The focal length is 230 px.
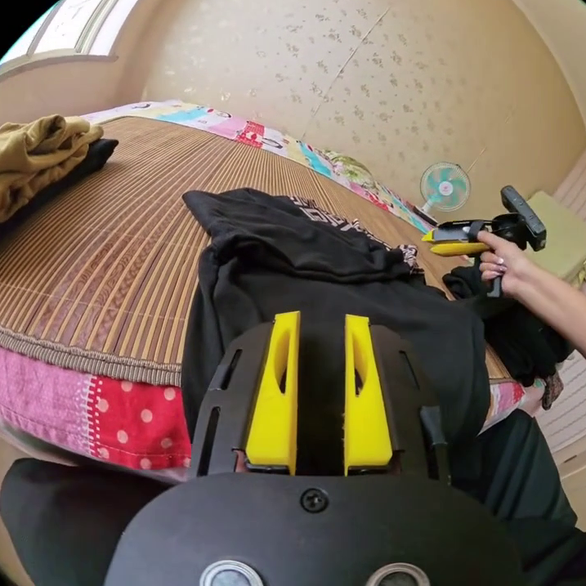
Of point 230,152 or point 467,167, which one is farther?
point 467,167

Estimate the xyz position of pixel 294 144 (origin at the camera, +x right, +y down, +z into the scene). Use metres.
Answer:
(-0.015, -0.902, 1.257)

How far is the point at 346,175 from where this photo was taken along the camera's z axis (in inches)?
47.03

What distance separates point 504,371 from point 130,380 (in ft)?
2.147

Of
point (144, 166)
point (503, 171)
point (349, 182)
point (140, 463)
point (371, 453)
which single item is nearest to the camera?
point (371, 453)

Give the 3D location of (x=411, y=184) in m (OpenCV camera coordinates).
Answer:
(0.924, -0.912, 1.612)

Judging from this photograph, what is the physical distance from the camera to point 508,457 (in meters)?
0.258

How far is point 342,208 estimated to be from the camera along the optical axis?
0.634m

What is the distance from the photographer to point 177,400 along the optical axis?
0.132 meters

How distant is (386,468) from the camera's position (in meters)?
0.051

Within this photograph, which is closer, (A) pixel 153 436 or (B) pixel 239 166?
(A) pixel 153 436

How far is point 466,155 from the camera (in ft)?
4.563

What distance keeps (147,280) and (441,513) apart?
9.35 inches

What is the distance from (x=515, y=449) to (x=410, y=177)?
1.890 m

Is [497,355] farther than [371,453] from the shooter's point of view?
Yes

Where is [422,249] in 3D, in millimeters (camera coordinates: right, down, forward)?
(469, -171, 760)

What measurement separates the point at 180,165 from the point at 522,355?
0.888m

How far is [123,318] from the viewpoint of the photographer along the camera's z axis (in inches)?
6.00

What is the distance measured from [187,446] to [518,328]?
2.189 ft

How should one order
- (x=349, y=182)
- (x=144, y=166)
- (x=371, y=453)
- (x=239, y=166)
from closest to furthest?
(x=371, y=453) → (x=144, y=166) → (x=239, y=166) → (x=349, y=182)

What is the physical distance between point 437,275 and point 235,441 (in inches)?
28.76

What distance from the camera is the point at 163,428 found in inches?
4.70

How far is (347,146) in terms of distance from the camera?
1459mm
